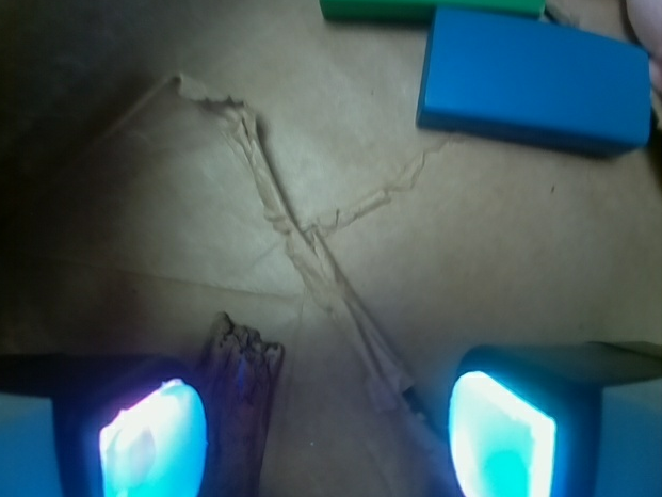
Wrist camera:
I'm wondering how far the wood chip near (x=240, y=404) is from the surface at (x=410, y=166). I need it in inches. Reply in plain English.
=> The direct distance between the surface at (x=410, y=166) and the wood chip near (x=240, y=404) works out to 3 in.
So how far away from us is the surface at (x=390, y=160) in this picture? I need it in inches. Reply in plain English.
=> The range from the camera to the surface at (x=390, y=160) is 4 in.
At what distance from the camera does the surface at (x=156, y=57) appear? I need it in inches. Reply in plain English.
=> The distance from the camera to the surface at (x=156, y=57) is 4 in.
